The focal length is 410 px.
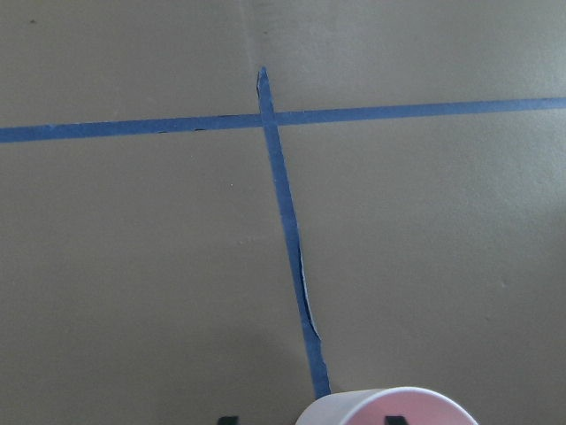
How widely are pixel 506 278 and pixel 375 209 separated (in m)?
0.104

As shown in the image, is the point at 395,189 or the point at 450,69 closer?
the point at 395,189

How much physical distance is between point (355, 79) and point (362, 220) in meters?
0.109

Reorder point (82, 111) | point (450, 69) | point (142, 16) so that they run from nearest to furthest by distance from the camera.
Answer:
point (82, 111) → point (142, 16) → point (450, 69)

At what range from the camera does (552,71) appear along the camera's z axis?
35.2 cm

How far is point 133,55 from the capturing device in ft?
0.897

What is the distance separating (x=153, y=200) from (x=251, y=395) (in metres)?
0.126

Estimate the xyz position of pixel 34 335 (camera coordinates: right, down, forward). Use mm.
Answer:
(-130, 63, 214)

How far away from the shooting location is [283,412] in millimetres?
229

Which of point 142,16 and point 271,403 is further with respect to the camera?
point 142,16

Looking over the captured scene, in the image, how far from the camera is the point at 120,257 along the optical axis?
235 mm

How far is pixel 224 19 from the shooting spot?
11.68 inches

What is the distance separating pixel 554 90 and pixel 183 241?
1.079ft

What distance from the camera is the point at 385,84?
0.310m

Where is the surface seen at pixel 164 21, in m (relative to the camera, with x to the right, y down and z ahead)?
(-0.082, -0.134, 0.286)

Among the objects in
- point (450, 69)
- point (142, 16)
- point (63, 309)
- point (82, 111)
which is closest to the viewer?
point (63, 309)

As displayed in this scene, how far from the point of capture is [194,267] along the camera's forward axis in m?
0.241

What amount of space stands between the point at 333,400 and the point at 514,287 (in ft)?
0.501

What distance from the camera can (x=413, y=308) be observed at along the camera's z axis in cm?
26.3

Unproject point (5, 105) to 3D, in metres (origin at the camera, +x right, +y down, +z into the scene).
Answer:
(-0.167, -0.066, 0.246)

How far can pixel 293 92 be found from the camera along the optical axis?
0.291 metres

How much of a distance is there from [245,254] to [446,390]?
0.488 feet

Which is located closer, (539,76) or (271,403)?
(271,403)
